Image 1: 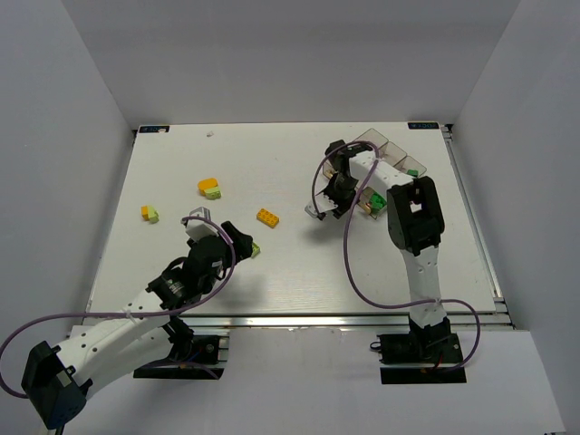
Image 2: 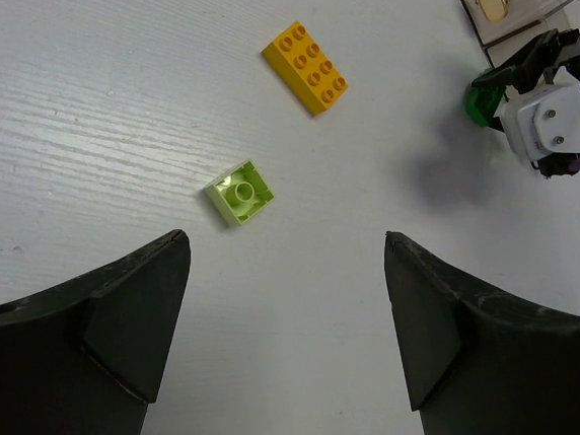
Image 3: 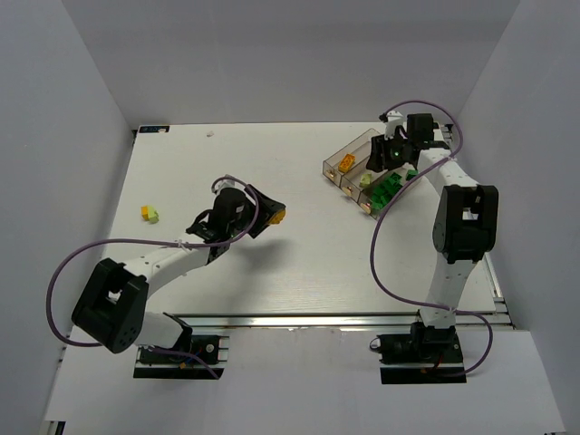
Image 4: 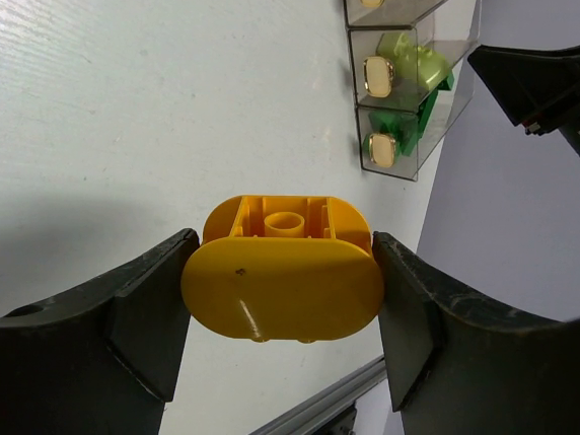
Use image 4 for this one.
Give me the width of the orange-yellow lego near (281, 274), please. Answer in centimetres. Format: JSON {"value_cm": 5.6}
